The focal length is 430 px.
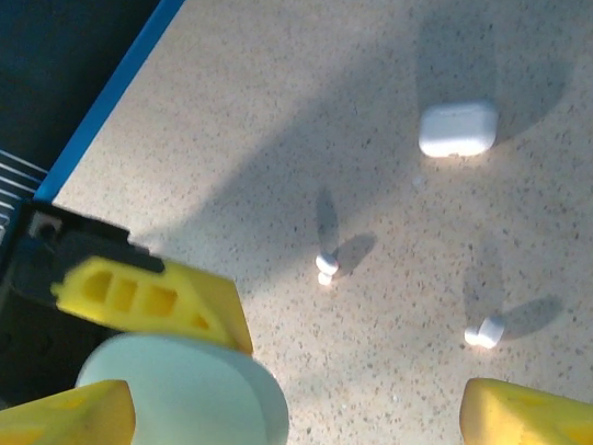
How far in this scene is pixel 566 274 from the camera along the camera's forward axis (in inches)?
11.47

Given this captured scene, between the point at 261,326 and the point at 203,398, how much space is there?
0.29 m

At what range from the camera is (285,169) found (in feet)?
1.43

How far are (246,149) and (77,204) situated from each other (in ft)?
0.92

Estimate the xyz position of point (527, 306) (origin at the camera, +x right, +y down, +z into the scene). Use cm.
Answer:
(16.0, 5.8, 29.6)

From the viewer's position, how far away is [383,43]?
16.99 inches

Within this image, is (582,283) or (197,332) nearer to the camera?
(197,332)

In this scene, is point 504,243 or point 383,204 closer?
point 504,243

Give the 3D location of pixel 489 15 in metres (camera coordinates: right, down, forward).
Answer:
(0.170, -0.182, 0.386)

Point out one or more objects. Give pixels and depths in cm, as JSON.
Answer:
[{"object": "glossy white case", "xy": [458, 127], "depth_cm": 34.1}]

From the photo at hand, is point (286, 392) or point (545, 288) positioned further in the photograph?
point (286, 392)

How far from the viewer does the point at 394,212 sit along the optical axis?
366 mm

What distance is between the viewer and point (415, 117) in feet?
1.27

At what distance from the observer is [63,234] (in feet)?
0.54

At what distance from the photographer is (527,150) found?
1.088 feet

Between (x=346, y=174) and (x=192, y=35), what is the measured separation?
340mm

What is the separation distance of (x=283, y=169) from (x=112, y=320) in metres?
0.32

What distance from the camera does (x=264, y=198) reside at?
0.44 metres
